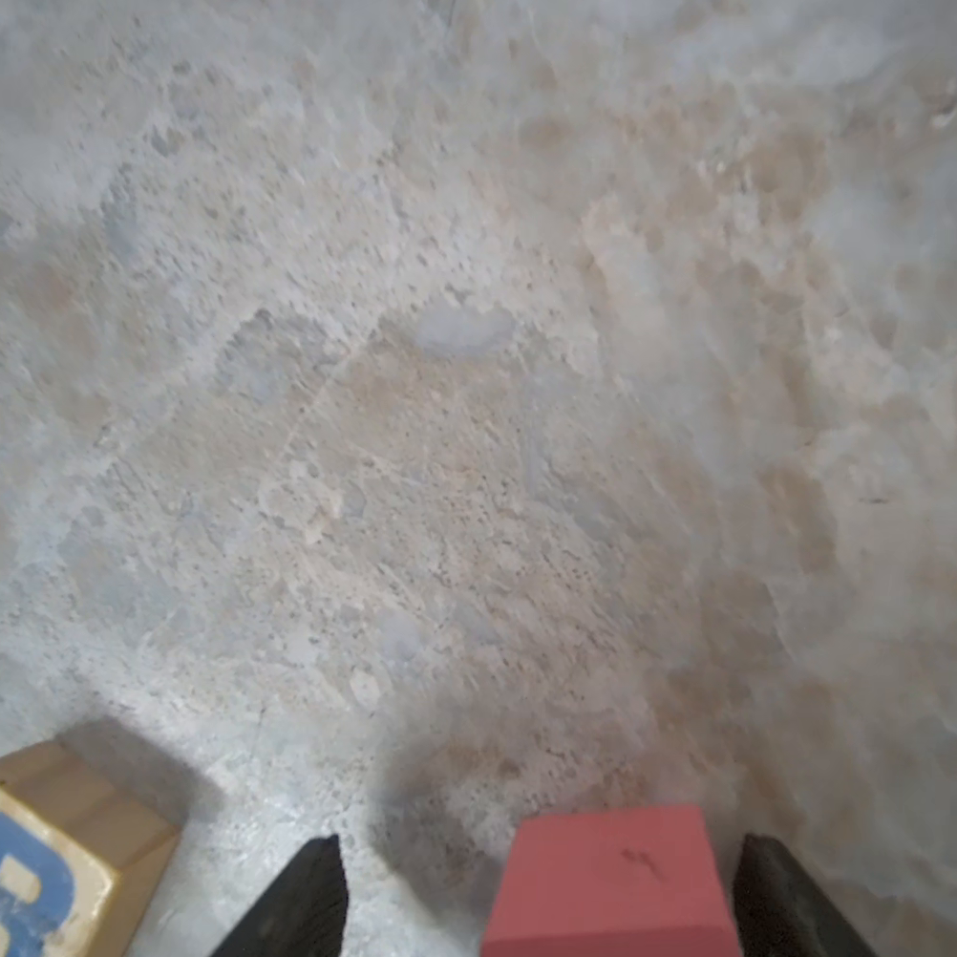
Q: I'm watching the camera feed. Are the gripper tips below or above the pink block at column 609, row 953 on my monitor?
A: Above
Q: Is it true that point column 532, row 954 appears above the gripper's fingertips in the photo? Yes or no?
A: No
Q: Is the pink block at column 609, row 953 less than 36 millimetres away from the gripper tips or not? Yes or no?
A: Yes
